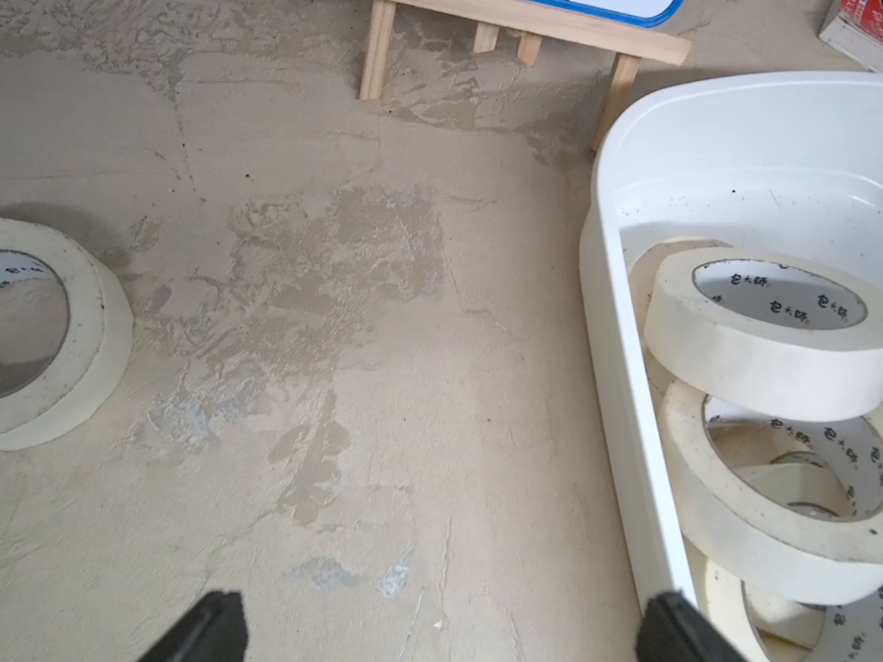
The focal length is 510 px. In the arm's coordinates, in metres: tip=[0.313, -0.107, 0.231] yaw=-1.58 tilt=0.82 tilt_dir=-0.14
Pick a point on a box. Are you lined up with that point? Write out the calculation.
Box: pixel (768, 83)
Where the gripper would land, going straight down: (396, 554)
Error right in the picture: about 0.209 m
Error up in the picture: about 0.246 m
Picture right, in the arm's axes = (cos(yaw), sin(yaw)) = (cos(-1.58), sin(-1.58)) = (-0.009, -1.000)
Picture up, in the arm's axes = (-sin(yaw), cos(yaw)) = (1.000, -0.009)
Move = error right * picture right + error up * picture up = 0.209 * (-0.009, -1.000) + 0.246 * (1.000, -0.009) = (0.244, -0.211) m
Goal = tip + move = (0.313, -0.107) + (0.244, -0.211) = (0.557, -0.318) m
Length of the move = sqrt(0.244^2 + (-0.211)^2) = 0.323 m
Lined up (within 0.02 m)? 0.323 >= 0.02, so no
